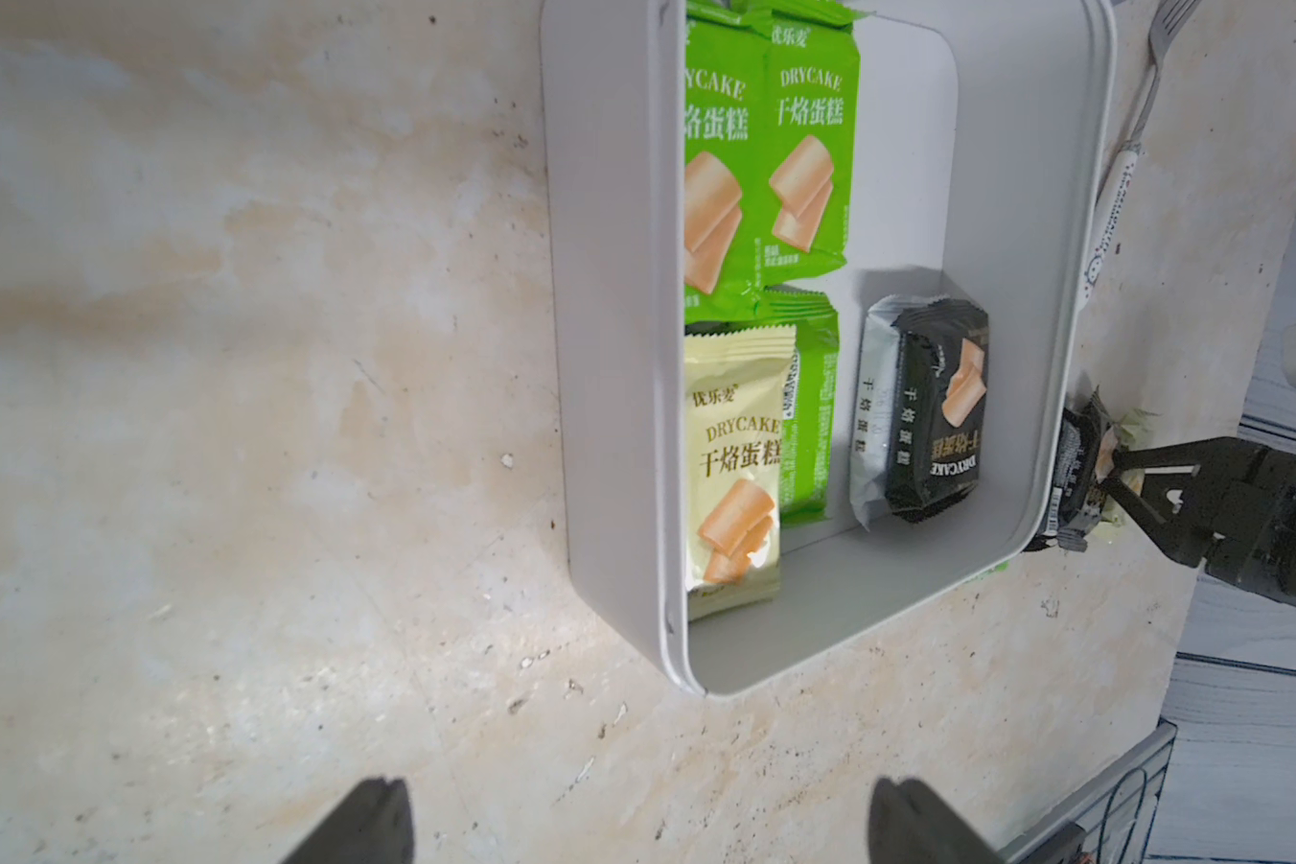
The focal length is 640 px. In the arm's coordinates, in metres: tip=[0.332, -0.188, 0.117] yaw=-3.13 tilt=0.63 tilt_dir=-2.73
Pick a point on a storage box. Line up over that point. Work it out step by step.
Storage box: pixel (986, 33)
Going straight down, the gripper lands at: (408, 542)
Gap right in the picture ≈ 0.194 m
Gap up in the picture ≈ 0.141 m
Picture right, in the arm's axes = (cos(yaw), sin(yaw)) = (cos(-3.13), sin(-3.13)) = (-1.000, -0.012)
Picture up, in the arm's axes = (-sin(yaw), cos(yaw)) = (0.012, -1.000)
Move = gap right · picture right + gap up · picture up = 0.194 · (-1.000, -0.012) + 0.141 · (0.012, -1.000) = (-0.192, -0.143) m
Goal = tip + move = (0.332, -0.188) + (-0.192, -0.143) = (0.140, -0.331) m
Distance to move = √((-0.192)² + (-0.143)²) = 0.239 m
Lined up before the move (within 0.02 m)? 0.239 ≥ 0.02, so no
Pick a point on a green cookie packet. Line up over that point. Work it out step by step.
Green cookie packet: pixel (814, 60)
Going straight down, the gripper lands at: (408, 542)
Gap right in the picture ≈ 0.115 m
Gap up in the picture ≈ 0.123 m
Picture right, in the arm's axes = (cos(yaw), sin(yaw)) = (cos(-3.13), sin(-3.13)) = (-1.000, -0.012)
Picture up, in the arm's axes = (-sin(yaw), cos(yaw)) = (0.012, -1.000)
Move = gap right · picture right + gap up · picture up = 0.115 · (-1.000, -0.012) + 0.123 · (0.012, -1.000) = (-0.114, -0.124) m
Goal = tip + move = (0.332, -0.188) + (-0.114, -0.124) = (0.218, -0.312) m
Distance to move = √((-0.114)² + (-0.124)²) = 0.168 m
Lined up before the move (within 0.02 m)? 0.168 ≥ 0.02, so no
